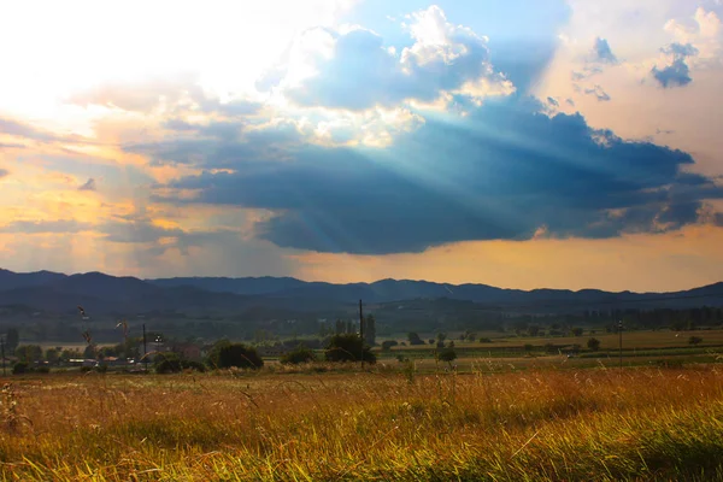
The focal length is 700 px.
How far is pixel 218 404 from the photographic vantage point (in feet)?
36.7

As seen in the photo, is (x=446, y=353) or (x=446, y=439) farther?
(x=446, y=353)

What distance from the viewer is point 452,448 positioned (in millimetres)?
6027

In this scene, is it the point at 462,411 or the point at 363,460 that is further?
the point at 462,411

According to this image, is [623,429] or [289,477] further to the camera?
[623,429]

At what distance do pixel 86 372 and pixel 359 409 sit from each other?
20.6ft

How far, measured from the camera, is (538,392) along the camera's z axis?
10516 millimetres

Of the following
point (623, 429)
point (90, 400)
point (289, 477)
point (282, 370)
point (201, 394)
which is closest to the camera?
point (289, 477)

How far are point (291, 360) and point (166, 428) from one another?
6388cm

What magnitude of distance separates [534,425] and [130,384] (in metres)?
30.0

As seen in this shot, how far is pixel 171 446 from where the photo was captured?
29.7ft

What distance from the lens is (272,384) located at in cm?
2769

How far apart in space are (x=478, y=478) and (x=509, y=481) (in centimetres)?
24

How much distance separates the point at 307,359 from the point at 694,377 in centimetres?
5713

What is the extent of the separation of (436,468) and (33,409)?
9.78 m

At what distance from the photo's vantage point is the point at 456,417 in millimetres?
9273

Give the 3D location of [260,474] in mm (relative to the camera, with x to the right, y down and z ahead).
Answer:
(-813, 1884, 5629)

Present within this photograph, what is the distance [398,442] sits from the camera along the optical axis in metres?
7.35

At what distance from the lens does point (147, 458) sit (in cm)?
684

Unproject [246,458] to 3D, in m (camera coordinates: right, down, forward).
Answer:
(-0.99, 1.87, 5.98)

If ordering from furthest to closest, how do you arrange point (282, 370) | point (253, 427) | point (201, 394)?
point (282, 370)
point (201, 394)
point (253, 427)

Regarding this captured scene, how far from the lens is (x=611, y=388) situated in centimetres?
1120

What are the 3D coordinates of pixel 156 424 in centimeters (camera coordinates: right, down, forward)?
(-290, 259, 982)
